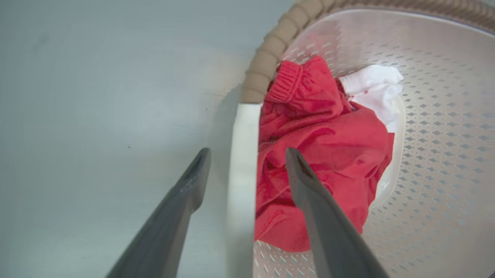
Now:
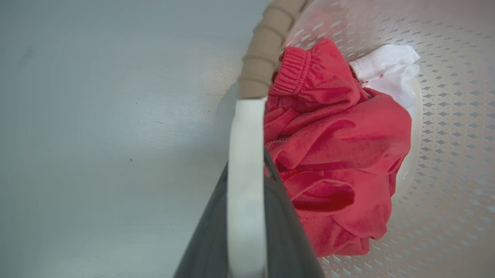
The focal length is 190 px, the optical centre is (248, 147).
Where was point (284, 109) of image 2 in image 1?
[276, 115]
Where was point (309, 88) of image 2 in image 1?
[299, 98]
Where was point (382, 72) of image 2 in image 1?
[367, 88]
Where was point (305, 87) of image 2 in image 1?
[296, 97]
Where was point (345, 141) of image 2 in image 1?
[326, 146]
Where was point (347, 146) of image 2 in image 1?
[328, 150]
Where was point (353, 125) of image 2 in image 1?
[334, 133]
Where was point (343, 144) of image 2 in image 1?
[325, 149]
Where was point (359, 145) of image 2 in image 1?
[339, 151]
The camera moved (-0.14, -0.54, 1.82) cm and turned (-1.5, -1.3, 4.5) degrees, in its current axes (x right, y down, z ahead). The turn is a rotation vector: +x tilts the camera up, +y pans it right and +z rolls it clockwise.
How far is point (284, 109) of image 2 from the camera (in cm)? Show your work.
In image 1: (276, 115)
Lens distortion: small
Corrected for the turn = (276, 115) rotated by (1.5, 1.3, -4.5) degrees = (278, 107)
Parallax in x = 278 - 284 = -6 px, too small to triangulate
Depth by eye ≈ 15.2 cm
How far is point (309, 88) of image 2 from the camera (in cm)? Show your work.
In image 1: (299, 98)
Lens distortion: small
Corrected for the turn = (299, 98) rotated by (1.5, 1.3, -4.5) degrees = (300, 88)
Parallax in x = 300 - 309 = -9 px, too small to triangulate
Depth by eye ≈ 12.7 cm
